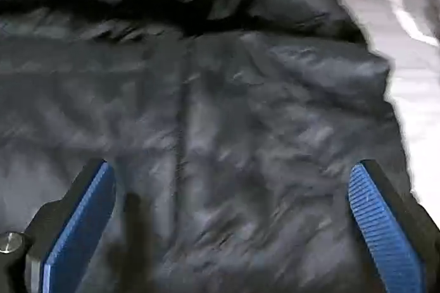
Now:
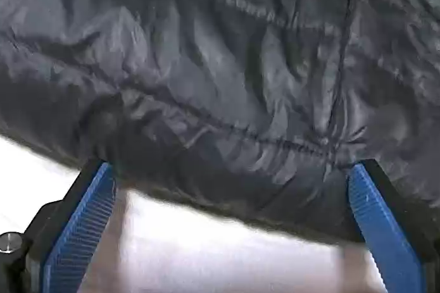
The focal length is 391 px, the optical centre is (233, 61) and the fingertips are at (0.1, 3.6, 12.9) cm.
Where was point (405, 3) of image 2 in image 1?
[258, 76]
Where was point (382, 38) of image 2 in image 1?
[223, 131]
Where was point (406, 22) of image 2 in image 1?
[253, 102]
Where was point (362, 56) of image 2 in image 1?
[202, 158]
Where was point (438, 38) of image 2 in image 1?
[298, 105]
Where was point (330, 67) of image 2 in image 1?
[166, 180]
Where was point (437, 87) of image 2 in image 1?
[294, 163]
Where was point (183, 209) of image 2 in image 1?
out of view
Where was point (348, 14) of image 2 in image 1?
[183, 119]
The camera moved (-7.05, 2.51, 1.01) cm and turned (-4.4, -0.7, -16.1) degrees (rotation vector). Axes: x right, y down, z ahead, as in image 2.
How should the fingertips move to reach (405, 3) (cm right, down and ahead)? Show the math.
Same point in image 1: (258, 76)
Lens distortion: too large to triangulate
Estimated depth ≈ 16.6 cm
Right of the camera ≈ 7.9 cm
Down from the camera ≈ -2.7 cm
From the fingertips = (right, down, depth) - fingertips = (7.9, -2.7, 16.6) - (0.1, 3.6, 12.9) = (7.8, -6.3, 3.7) cm
Would closing now pinch that exact spot? no
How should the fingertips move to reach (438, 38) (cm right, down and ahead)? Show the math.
Same point in image 1: (298, 105)
Lens distortion: too large to triangulate
Estimated depth ≈ 15.7 cm
Right of the camera ≈ 9.1 cm
Down from the camera ≈ -1.0 cm
From the fingertips = (right, down, depth) - fingertips = (9.1, -1.0, 15.7) - (0.1, 3.6, 12.9) = (9.0, -4.6, 2.8) cm
Would closing now pinch that exact spot? no
